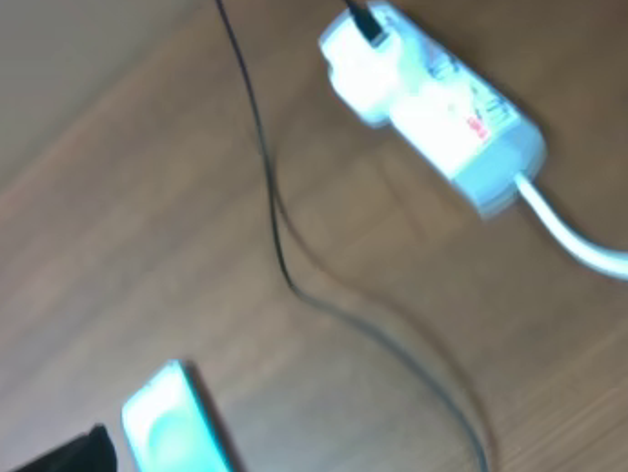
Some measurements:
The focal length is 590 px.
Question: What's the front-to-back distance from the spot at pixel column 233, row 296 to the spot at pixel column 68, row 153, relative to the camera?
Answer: 17.1 centimetres.

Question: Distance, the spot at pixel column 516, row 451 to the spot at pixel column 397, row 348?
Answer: 10.0 centimetres.

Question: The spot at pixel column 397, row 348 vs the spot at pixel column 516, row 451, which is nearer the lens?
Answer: The spot at pixel column 516, row 451.

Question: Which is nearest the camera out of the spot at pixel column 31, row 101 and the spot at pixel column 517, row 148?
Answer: The spot at pixel column 517, row 148.

